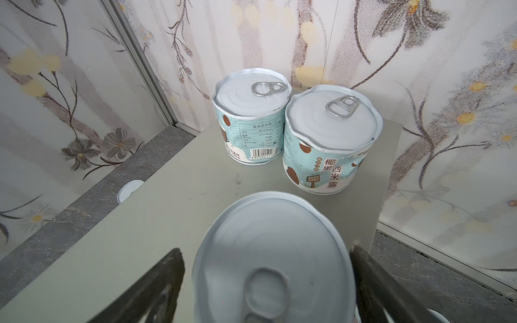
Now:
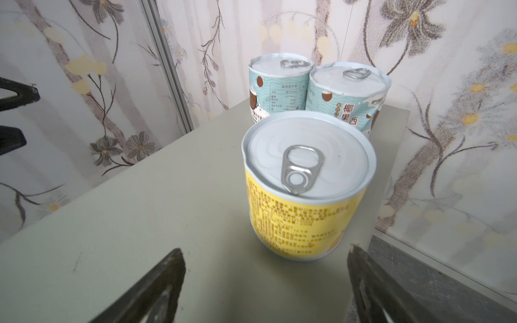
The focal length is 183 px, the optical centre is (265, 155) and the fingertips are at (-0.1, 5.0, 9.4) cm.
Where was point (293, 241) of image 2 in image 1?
out of view
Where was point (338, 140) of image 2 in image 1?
[311, 250]
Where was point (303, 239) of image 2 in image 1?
out of view
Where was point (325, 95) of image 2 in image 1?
[304, 146]
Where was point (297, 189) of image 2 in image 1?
out of view
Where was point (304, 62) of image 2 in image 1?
[280, 84]
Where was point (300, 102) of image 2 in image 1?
[278, 137]
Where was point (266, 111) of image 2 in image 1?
[239, 147]
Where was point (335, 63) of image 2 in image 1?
[318, 86]
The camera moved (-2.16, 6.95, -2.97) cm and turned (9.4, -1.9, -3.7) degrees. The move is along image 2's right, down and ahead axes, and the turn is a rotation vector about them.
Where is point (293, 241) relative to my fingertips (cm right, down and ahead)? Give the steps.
Match in image 1: out of view, so can't triangulate
Estimated depth ~ 10.3 cm
Right of the camera ~ 1.6 cm
Down from the camera ~ 4.6 cm
Offset = (right, down, depth) - fingertips = (1.6, 4.6, 10.3) - (-0.1, 5.0, 9.4) = (1.7, -0.4, 0.9) cm
Between the fingers? maybe
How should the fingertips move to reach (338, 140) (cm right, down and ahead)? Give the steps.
Match in image 1: (311, 250)
Lens distortion: small
With the camera's turn undone = (311, 250) rotated by (-9.4, 1.9, 3.7) degrees = (315, 297)
Shift in y = 297 - 140 = 157 px
Pixels from centre = 297 - 155 = 142 px
Depth = (focal length * move down - pixels from centre * move ahead) / shift = (183 * 6.95 - 142 * (-2.97)) / 157 = (1271.85 - (-421.74)) / 157 = 1693.59 / 157 = 10.8 cm
Right of the camera = (x - centre x) * depth / focal length = (338 - 265) * 10.8 / 183 = 4.3 cm
Down from the camera = (y - centre y) * depth / focal length = (140 - 155) * 10.8 / 183 = -0.9 cm
Offset = (right, down, depth) - fingertips = (4.3, -0.9, 10.8) - (-0.1, 5.0, 9.4) = (4.4, -5.9, 1.4) cm
Between the fingers? no
